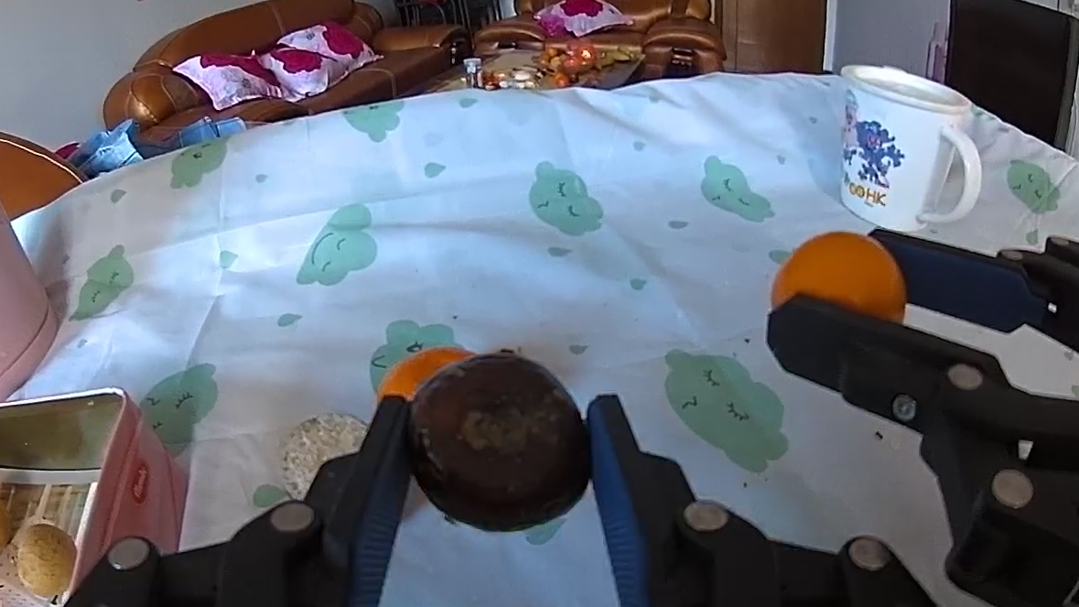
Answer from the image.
**A point one quarter of the way from the dark brown round fruit @ (x=497, y=434) toward the white printed mug lies on which side of the dark brown round fruit @ (x=497, y=434), right or left? Answer in JSON.**
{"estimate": "right"}

**To get the white printed mug sliding away from the dark brown round fruit @ (x=497, y=434), which side of it do I hit, left or right, camera view? Answer in JSON.**
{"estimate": "left"}

**Would an on-camera flash light the white printed mug more strongly than the dark brown round fruit @ (x=497, y=434)? Answer in JSON.**
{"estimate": "no"}

